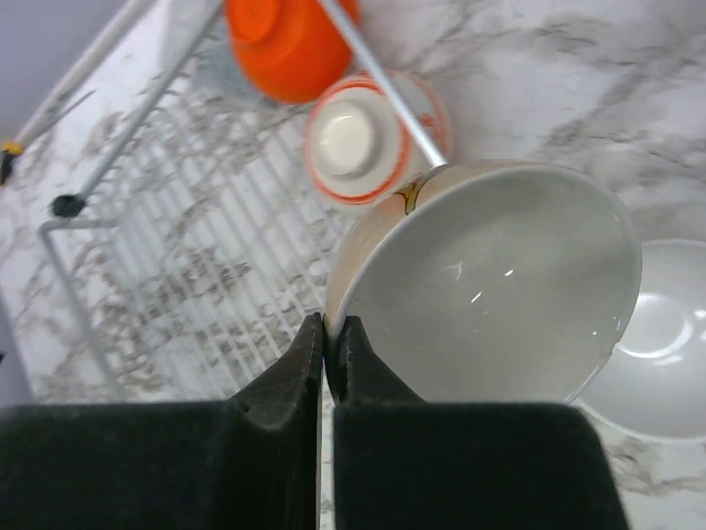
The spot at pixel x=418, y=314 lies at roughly 182 mm from the camera.
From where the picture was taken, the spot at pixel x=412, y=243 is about 167 mm away.
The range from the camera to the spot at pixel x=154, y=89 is 404 mm.
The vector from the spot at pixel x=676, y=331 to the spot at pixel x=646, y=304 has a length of 26 mm.
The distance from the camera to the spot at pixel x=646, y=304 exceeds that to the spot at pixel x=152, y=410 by 266 mm.
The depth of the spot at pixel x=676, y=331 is 294 mm.
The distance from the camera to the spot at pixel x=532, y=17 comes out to 316 mm.
